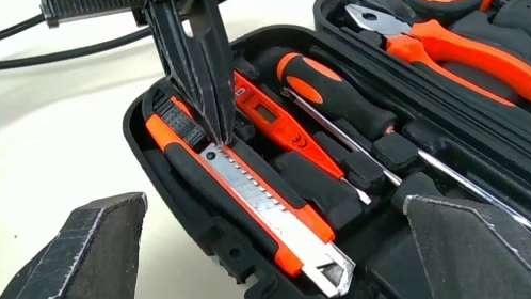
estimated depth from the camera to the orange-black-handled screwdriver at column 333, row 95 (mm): 241
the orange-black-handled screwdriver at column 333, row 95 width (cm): 2.2
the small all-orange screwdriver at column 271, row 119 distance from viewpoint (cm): 23.9
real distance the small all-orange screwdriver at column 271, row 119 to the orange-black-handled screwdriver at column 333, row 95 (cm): 3.8
